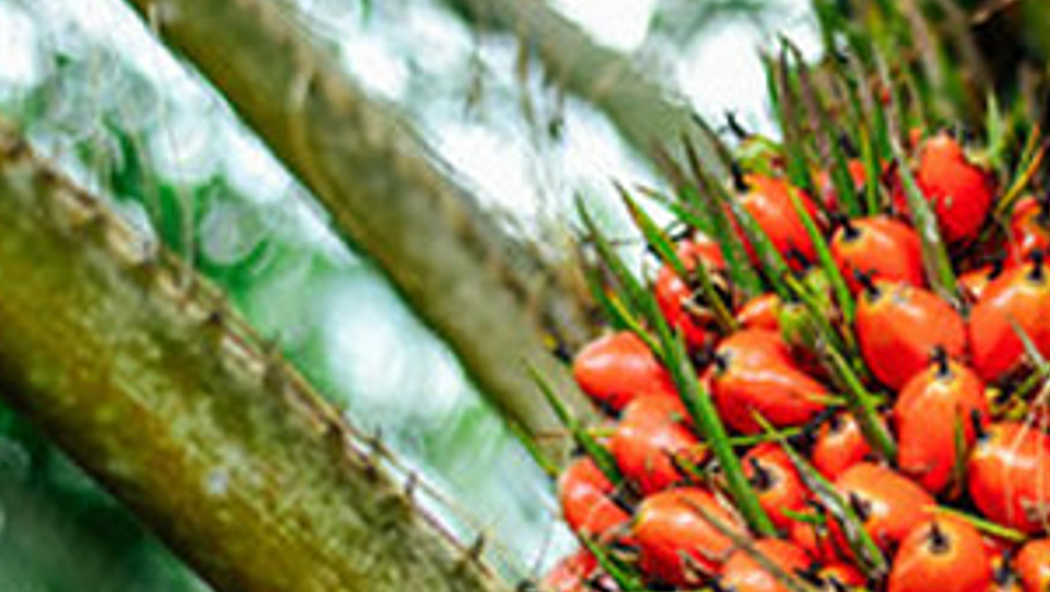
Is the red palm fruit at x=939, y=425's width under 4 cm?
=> Yes
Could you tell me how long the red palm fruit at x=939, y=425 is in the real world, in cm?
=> 4.0 cm
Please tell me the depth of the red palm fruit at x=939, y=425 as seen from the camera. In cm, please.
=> 87.7 cm
